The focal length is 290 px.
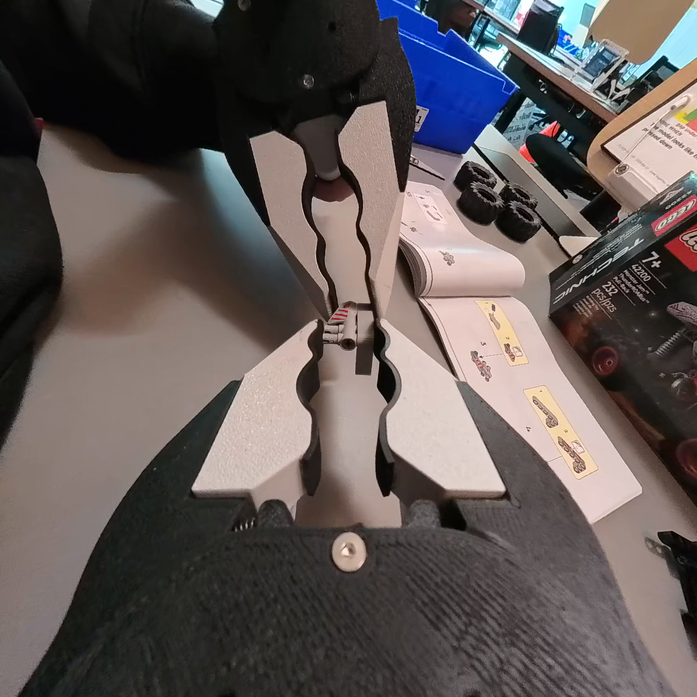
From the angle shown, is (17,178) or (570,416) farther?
(570,416)

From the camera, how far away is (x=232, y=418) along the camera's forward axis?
0.261 feet

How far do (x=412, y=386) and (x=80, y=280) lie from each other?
0.193 meters

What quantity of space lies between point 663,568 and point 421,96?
0.538 m

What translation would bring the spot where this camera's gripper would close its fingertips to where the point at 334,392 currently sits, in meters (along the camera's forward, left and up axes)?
(0.030, 0.009, -0.042)

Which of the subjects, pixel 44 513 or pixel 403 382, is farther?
pixel 44 513

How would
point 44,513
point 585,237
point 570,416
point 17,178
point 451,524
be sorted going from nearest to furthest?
1. point 451,524
2. point 44,513
3. point 17,178
4. point 570,416
5. point 585,237

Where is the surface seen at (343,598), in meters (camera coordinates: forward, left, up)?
(0.044, 0.001, -0.038)

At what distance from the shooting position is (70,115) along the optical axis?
8.35 inches

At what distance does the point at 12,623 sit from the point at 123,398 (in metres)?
0.081

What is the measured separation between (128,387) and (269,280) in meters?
0.109

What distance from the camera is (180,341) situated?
6.56 inches

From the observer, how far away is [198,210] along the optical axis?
22.5 cm

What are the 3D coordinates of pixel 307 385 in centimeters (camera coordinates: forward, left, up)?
(10.1, 1.4, -1.3)

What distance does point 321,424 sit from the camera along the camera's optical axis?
16.9cm

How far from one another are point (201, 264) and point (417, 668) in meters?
0.218

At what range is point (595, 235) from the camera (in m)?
0.522

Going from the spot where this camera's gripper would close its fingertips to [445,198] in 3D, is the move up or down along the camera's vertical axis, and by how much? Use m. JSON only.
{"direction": "up", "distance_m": 0.182}

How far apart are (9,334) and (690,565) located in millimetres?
401

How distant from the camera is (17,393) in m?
0.127

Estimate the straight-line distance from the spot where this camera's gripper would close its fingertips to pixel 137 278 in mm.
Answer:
134

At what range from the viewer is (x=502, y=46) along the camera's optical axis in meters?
4.610

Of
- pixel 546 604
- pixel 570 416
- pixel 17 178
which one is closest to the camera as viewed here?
pixel 546 604

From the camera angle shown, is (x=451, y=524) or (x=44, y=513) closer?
(x=451, y=524)

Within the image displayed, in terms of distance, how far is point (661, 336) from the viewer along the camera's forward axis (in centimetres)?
24.5

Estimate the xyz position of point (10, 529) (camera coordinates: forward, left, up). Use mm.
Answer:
(108, 125, -67)

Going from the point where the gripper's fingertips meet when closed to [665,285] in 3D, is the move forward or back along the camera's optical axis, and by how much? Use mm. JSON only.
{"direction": "forward", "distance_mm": 86}
